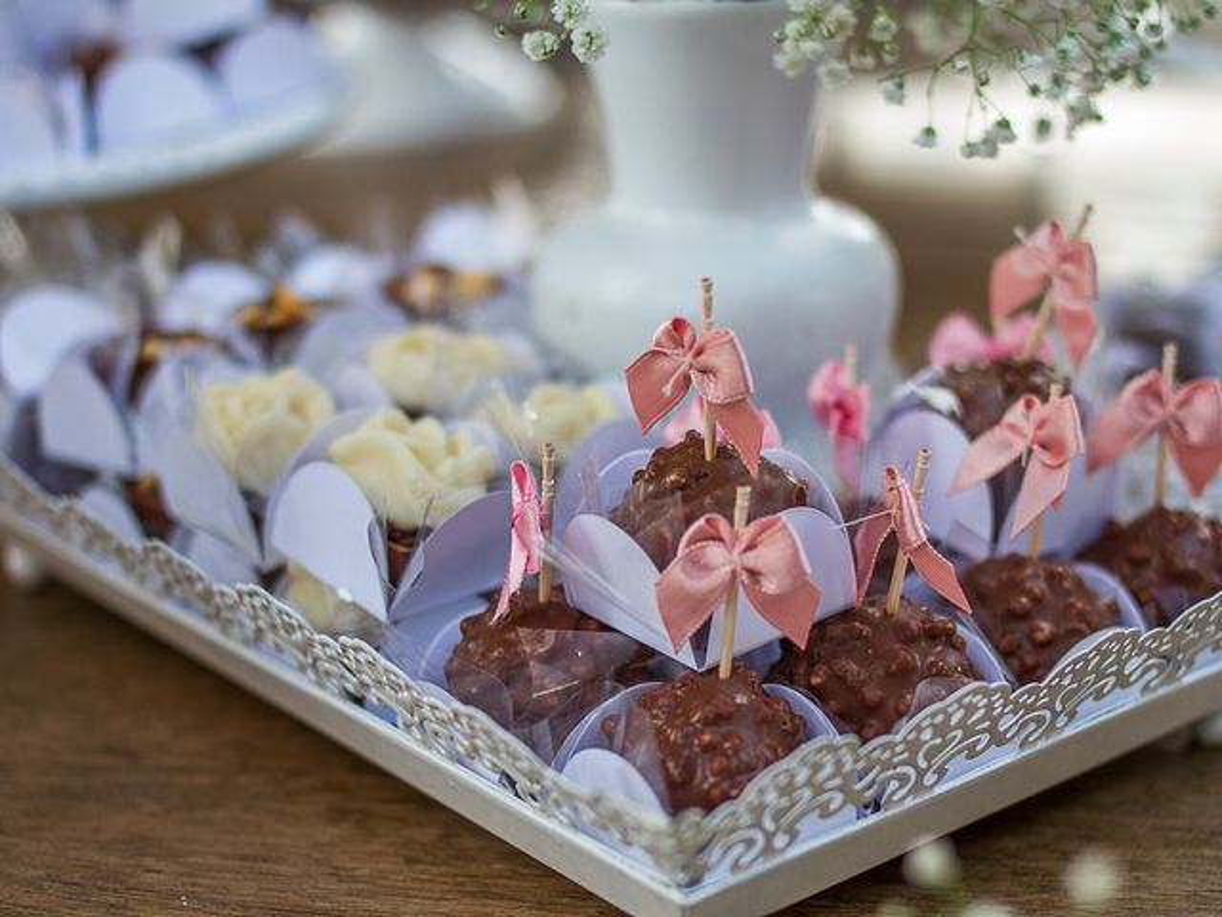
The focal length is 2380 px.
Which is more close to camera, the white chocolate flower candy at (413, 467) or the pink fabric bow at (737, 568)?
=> Should be the pink fabric bow.
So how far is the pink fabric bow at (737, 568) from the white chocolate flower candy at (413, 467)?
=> I'd say 0.091 m.
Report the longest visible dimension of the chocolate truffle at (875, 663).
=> It comes to about 0.035 m.
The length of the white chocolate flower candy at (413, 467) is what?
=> It's 0.032 m long.
